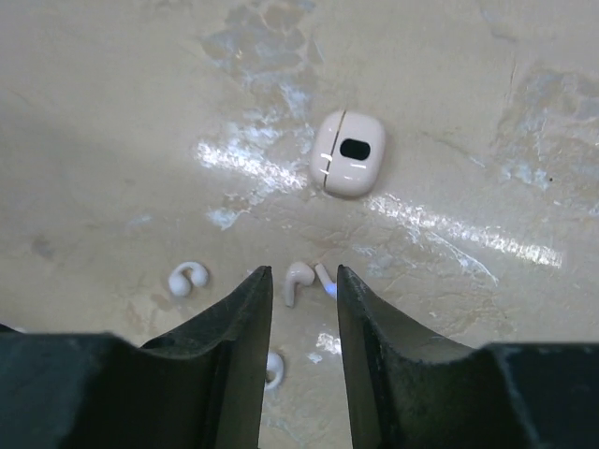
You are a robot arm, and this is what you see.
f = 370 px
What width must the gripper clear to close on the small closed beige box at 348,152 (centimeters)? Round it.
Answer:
about 4 centimeters
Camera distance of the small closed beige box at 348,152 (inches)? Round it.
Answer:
about 9 inches
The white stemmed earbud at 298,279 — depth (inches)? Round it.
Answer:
about 9 inches
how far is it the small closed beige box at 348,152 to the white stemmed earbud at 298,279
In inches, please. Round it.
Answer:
about 3 inches
